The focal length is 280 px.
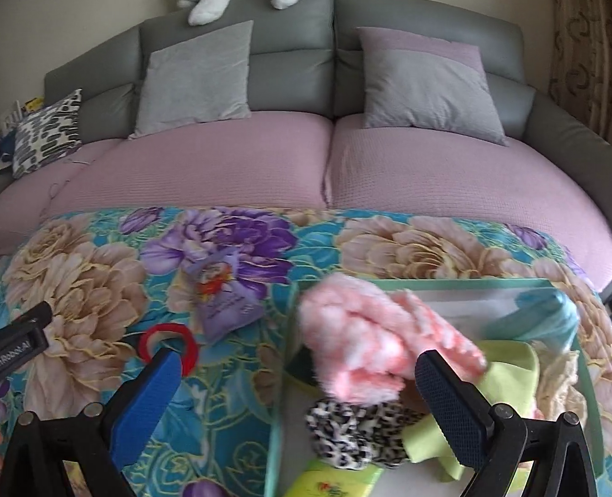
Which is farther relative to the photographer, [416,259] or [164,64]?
[164,64]

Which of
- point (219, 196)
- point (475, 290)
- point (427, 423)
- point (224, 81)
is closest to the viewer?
point (427, 423)

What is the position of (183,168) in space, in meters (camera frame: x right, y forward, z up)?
(-0.242, 0.507, 0.163)

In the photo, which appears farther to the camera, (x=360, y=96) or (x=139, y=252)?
(x=360, y=96)

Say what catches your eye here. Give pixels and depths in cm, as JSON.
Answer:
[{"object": "mint box", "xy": [279, 448], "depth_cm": 15.9}, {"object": "pink fluffy cloth", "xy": [363, 343], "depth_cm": 14.7}, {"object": "floral blanket", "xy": [76, 283], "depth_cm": 29.0}, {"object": "purple wipes pack", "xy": [225, 297], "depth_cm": 25.0}]

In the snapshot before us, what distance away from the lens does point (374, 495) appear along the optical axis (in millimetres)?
136

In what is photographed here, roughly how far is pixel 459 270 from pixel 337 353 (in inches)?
8.59

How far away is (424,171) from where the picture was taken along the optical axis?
1.531 feet

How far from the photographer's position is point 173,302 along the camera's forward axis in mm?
274

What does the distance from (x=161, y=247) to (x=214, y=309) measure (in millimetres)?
150

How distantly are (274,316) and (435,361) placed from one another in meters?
0.188

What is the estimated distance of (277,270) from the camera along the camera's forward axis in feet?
0.989

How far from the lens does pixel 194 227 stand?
36.2cm

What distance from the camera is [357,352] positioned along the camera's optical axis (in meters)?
0.143

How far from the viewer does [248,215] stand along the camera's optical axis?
15.08 inches

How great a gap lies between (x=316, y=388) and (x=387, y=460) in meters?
0.073

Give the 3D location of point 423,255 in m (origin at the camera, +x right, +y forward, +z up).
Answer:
(0.139, 0.311, -0.007)

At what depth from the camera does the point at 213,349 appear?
9.23 inches
